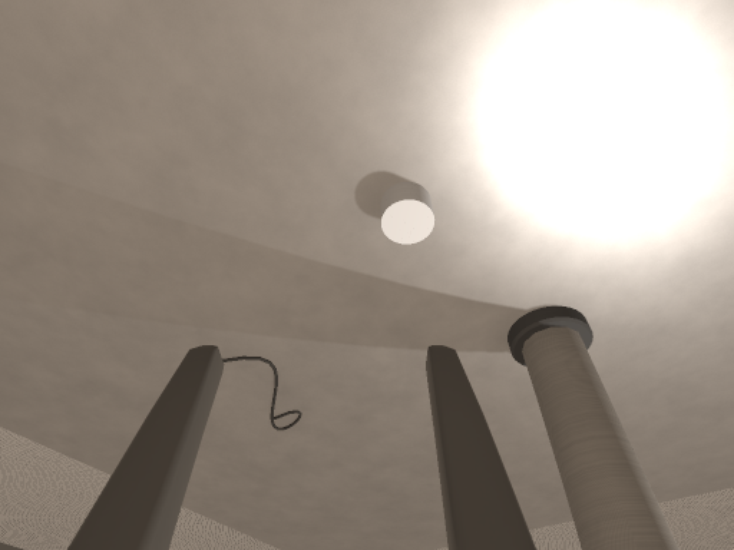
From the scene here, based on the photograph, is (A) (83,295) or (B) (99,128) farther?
(A) (83,295)

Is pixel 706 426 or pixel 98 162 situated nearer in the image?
pixel 98 162

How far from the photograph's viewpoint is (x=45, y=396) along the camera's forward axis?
61.0 cm

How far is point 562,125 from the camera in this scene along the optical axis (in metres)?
0.350

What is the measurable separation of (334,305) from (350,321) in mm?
30

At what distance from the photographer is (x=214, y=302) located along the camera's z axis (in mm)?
486

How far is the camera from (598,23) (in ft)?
0.994

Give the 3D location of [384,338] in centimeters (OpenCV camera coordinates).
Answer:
(2.1, 7.6, 52.1)

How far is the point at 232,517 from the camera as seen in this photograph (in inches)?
34.80

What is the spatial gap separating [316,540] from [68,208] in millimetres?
867

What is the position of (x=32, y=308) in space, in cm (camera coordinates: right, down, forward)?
(-37.9, 3.8, 49.6)

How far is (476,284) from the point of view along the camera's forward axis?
462 mm

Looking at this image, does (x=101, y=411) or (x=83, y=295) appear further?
(x=101, y=411)

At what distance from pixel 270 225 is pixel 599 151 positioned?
0.970 ft

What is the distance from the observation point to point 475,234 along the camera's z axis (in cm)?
42.0

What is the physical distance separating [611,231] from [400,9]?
0.277 metres

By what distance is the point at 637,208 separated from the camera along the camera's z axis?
399 mm
